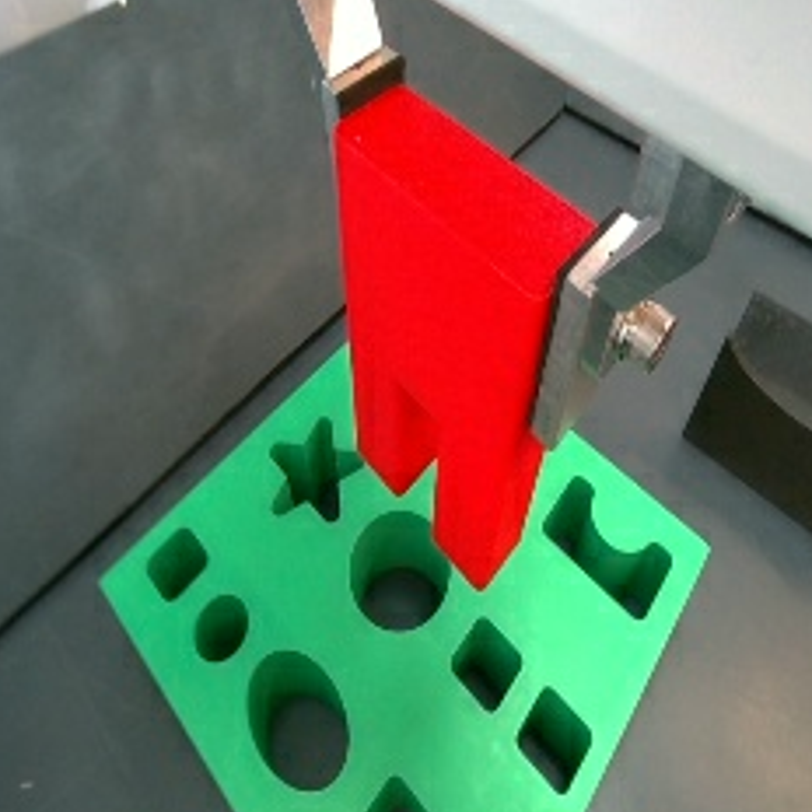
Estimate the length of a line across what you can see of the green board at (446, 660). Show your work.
Actual span: about 24.3 cm
Edge pixels: (159, 522), (616, 743)
Span in the image = sqrt((616 - 159)^2 + (743 - 522)^2) = 508 px
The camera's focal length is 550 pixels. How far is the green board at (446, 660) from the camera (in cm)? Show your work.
Depth = focal length * actual span / span in the image = 550 * 24.3 / 508 = 26.3 cm
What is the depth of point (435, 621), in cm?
26.9
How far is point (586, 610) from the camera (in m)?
0.272
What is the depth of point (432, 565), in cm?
31.6
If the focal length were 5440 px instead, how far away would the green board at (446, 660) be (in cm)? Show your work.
Depth = focal length * actual span / span in the image = 5440 * 24.3 / 508 = 260.2 cm
